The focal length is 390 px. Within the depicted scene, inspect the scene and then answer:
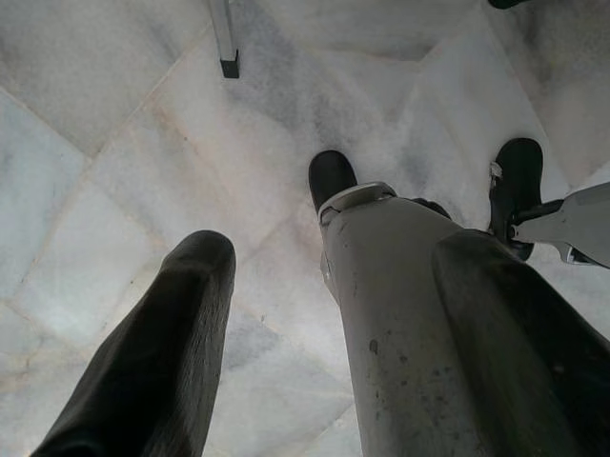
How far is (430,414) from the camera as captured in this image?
0.090m

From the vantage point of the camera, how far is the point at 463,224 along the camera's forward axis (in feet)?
1.958

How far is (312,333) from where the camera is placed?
0.628m

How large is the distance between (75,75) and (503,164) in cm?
62.3

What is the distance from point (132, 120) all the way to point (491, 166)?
0.528m

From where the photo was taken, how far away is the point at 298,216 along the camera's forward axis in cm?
58.8

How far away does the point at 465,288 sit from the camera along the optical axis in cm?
8.5

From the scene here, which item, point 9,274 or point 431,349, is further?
point 9,274

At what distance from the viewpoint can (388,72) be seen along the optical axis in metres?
0.545

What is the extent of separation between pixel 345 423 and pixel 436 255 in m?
0.655

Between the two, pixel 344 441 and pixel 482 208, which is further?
pixel 344 441

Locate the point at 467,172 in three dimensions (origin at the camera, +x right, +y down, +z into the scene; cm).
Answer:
(23.5, -8.0, 57.9)

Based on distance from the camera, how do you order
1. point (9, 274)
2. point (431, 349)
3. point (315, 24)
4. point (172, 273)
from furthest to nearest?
1. point (9, 274)
2. point (315, 24)
3. point (431, 349)
4. point (172, 273)

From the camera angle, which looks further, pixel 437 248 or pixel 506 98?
pixel 506 98

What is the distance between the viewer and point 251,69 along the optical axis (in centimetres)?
54.0

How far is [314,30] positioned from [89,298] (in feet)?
1.740

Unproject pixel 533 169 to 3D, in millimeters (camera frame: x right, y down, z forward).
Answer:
(321, -81, 557)

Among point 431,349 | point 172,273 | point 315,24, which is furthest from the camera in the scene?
point 315,24

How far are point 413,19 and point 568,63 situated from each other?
23.3 centimetres

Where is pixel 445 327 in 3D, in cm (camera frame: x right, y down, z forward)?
(3.5, 2.6, 10.0)

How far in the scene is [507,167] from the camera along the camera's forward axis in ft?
1.848

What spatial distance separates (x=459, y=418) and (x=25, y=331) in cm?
74.4

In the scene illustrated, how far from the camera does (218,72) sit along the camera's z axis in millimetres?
539
